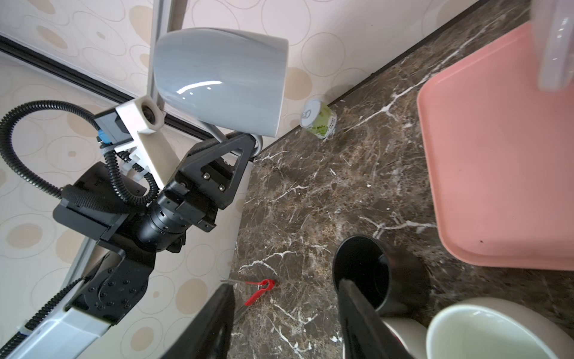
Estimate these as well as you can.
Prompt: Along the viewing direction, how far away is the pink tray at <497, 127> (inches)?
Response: 9.7 inches.

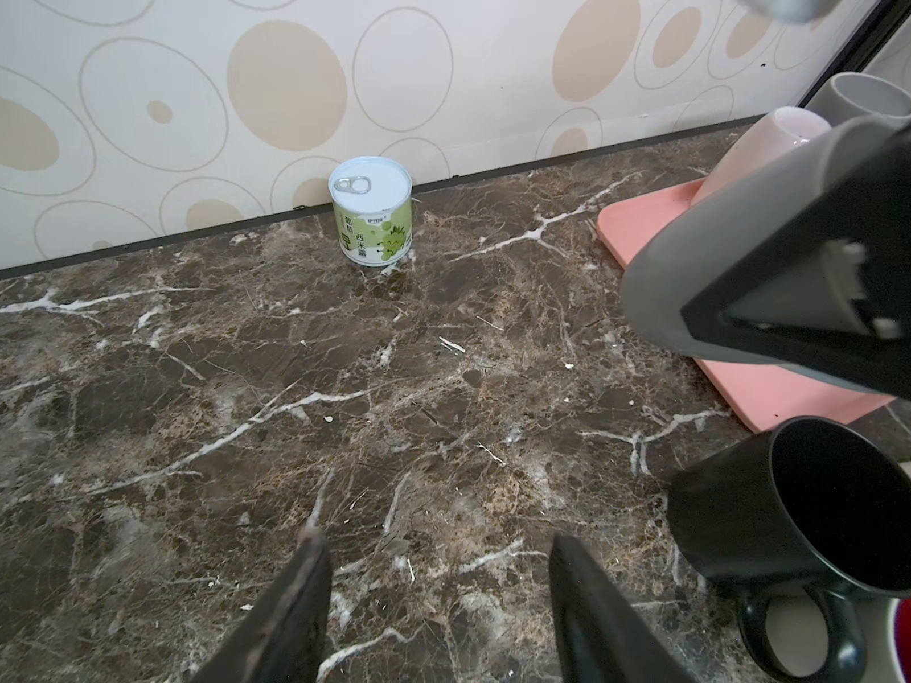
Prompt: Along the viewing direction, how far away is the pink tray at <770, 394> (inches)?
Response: 12.9 inches.

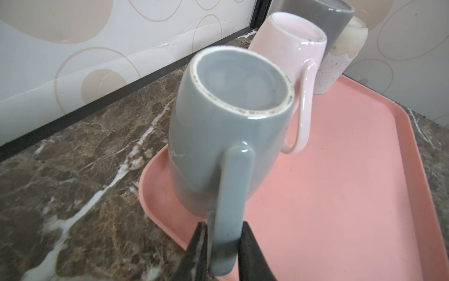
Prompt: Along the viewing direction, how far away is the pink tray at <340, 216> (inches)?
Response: 6.3 inches.

